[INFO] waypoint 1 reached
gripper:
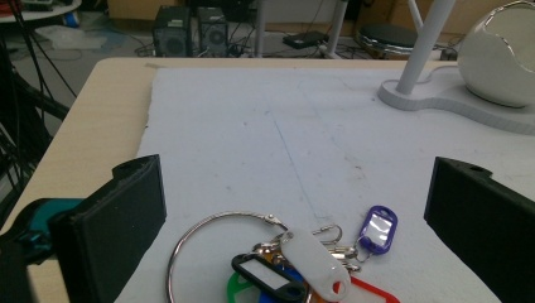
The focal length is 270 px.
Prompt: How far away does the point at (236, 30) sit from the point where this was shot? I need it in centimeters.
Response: 234.4 cm

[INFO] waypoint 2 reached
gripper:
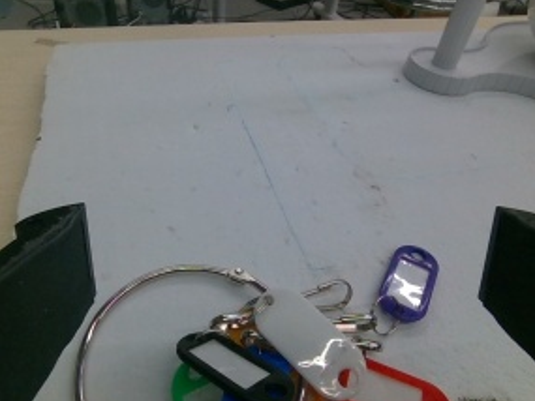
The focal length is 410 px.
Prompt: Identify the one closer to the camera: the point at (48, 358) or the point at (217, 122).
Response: the point at (48, 358)

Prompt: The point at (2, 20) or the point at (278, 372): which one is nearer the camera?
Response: the point at (278, 372)

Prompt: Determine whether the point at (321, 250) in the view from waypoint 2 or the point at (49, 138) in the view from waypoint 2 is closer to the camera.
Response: the point at (321, 250) in the view from waypoint 2

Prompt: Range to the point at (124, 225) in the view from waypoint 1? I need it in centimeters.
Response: 6.6 cm

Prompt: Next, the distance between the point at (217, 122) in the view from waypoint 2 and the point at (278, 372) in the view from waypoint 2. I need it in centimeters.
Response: 18.0 cm

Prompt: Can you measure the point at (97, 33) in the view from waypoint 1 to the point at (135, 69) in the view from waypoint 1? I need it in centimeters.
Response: 216.4 cm

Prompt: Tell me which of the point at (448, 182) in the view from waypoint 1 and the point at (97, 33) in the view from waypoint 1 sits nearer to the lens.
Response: the point at (448, 182) in the view from waypoint 1

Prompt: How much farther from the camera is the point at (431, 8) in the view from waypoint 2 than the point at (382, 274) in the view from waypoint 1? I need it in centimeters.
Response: 99.6 cm

